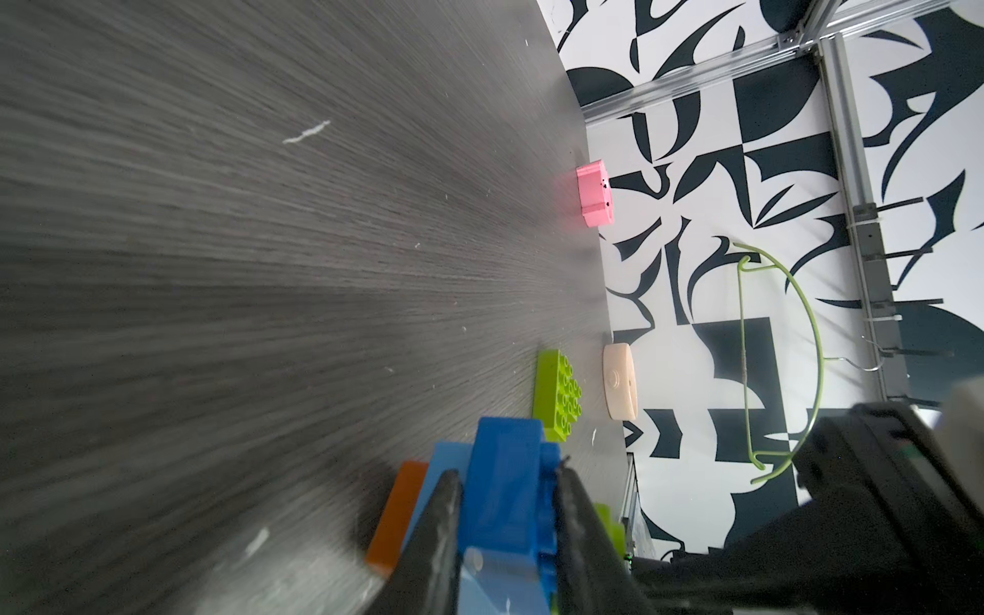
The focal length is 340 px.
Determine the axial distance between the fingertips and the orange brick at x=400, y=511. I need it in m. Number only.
0.013
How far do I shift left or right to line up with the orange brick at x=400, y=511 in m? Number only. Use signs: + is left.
+0.036
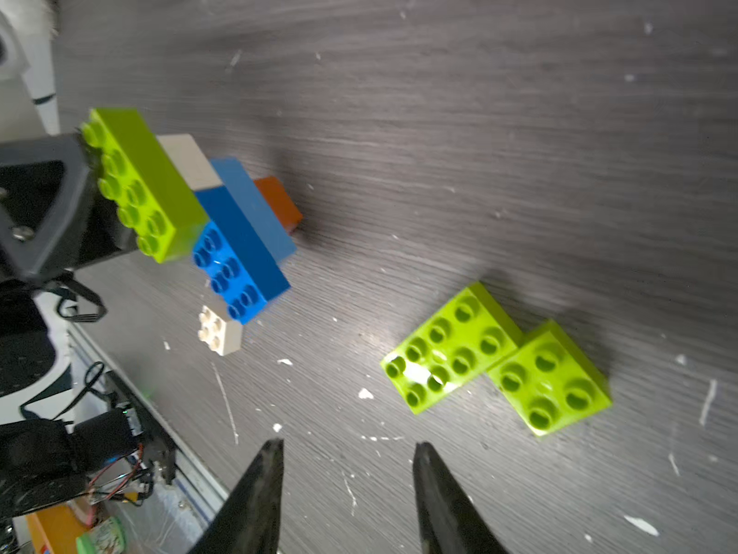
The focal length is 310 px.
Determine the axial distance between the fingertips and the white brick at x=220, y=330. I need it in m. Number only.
0.153
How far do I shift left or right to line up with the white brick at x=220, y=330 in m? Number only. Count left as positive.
+0.125
